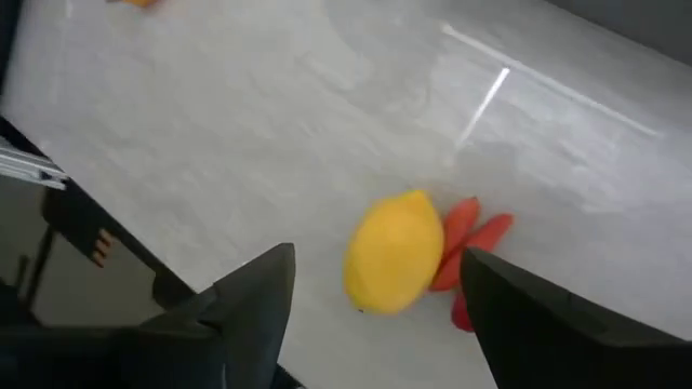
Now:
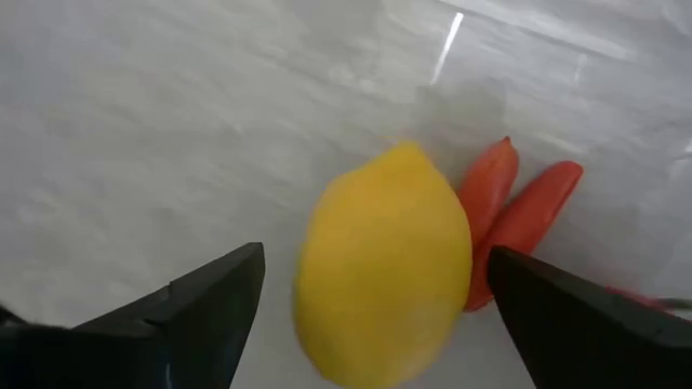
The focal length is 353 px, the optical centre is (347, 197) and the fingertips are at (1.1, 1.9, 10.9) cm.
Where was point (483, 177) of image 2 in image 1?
[457, 217]
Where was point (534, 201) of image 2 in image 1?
[485, 233]
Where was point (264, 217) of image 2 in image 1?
[326, 216]
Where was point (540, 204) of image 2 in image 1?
[487, 236]
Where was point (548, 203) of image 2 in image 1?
[492, 236]
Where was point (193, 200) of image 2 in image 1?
[282, 196]
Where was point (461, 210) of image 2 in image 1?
[441, 233]
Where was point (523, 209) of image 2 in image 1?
[479, 236]
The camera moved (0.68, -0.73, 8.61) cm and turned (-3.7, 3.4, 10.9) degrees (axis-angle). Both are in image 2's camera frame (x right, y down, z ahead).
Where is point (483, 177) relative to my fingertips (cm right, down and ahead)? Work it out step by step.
Same point in image 1: (457, 217)
Lens distortion: small
Without the rotation = (457, 217) rotated by (3.7, -3.4, -10.9) degrees = (434, 175)
Parallax in x = 434 - 483 = -49 px
Pixels from centre = 434 - 347 = 87 px
Depth = (focal length × move right - pixels from centre × move ahead) / parallax = (353 × 0.68 - 87 × 8.61) / (-49) = (240.04 - 749.07) / (-49) = -509.03 / (-49) = 10.4 cm
Right of the camera = (x - centre x) × depth / focal length = (483 - 347) × 10.4 / 353 = 4.0 cm
Down from the camera = (y - centre y) × depth / focal length = (177 - 197) × 10.4 / 353 = -0.6 cm
Offset = (right, down, depth) - fingertips = (4.0, -0.6, 10.4) - (1.1, 1.9, 10.9) = (2.9, -2.5, -0.5) cm
Between the fingers? no
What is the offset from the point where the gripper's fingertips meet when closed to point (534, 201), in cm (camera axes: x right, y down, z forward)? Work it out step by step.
Same point in image 1: (485, 233)
Lens distortion: small
Without the rotation = (485, 233) rotated by (3.7, -3.4, -10.9) degrees = (463, 186)
Parallax in x = 463 - 534 = -71 px
Pixels from centre = 463 - 347 = 116 px
Depth = (focal length × move right - pixels from centre × move ahead) / parallax = (353 × 0.68 - 116 × 8.61) / (-71) = (240.04 - 998.76) / (-71) = -758.72 / (-71) = 10.7 cm
Right of the camera = (x - centre x) × depth / focal length = (534 - 347) × 10.7 / 353 = 5.7 cm
Down from the camera = (y - centre y) × depth / focal length = (201 - 197) × 10.7 / 353 = 0.1 cm
Offset = (right, down, depth) - fingertips = (5.7, 0.1, 10.7) - (1.1, 1.9, 10.9) = (4.6, -1.8, -0.2) cm
Between the fingers? maybe
